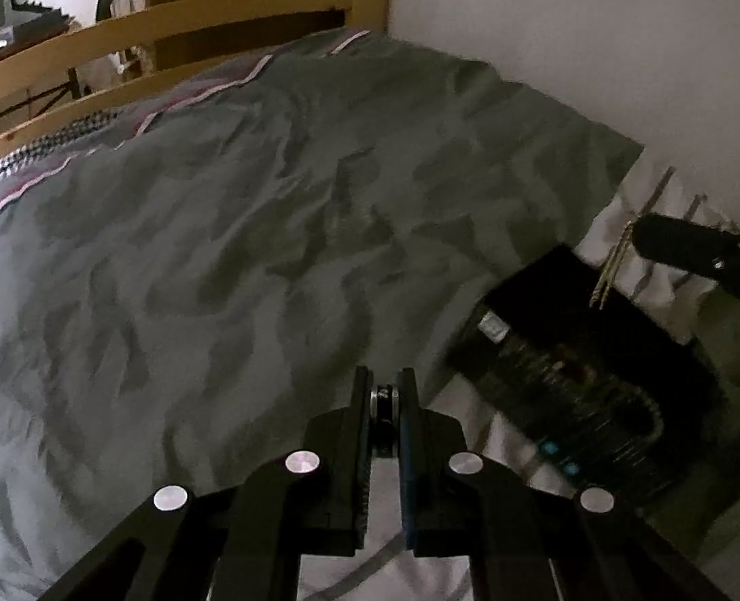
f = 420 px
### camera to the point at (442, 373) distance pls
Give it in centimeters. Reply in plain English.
Seen from the camera, the point at (442, 373) lies at a depth of 29.1 centimeters.

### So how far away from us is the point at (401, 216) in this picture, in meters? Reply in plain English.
The estimated depth of the point at (401, 216) from the camera is 0.391 meters.

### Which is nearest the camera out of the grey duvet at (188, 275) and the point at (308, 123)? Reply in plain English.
Measured from the camera, the closer of the grey duvet at (188, 275) and the point at (308, 123) is the grey duvet at (188, 275).

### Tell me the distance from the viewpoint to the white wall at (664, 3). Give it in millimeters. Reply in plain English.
The white wall at (664, 3) is at a depth of 393 millimeters.

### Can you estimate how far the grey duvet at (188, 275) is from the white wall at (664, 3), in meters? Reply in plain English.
As the crow flies, the white wall at (664, 3) to the grey duvet at (188, 275) is 0.739 meters.

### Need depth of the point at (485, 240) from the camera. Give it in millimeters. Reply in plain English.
The estimated depth of the point at (485, 240) from the camera is 367 millimeters.

